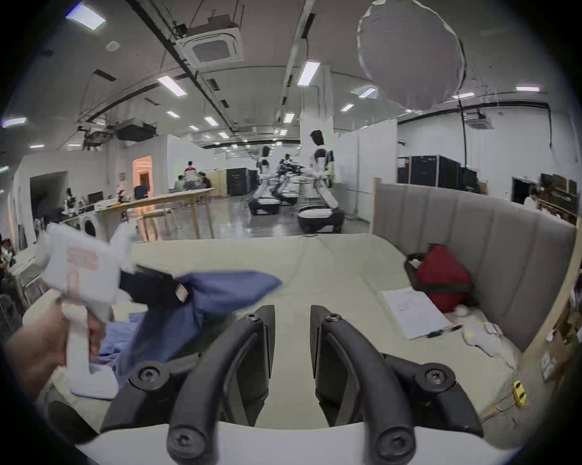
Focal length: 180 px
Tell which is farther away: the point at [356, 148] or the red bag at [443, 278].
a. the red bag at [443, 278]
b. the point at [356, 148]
b.
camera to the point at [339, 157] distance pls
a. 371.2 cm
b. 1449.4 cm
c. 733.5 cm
a.
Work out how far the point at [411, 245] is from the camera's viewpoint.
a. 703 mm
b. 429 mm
a.
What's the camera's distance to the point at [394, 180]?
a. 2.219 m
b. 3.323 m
a.
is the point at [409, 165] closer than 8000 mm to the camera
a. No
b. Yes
b.
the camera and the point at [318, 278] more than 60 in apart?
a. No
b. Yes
a.
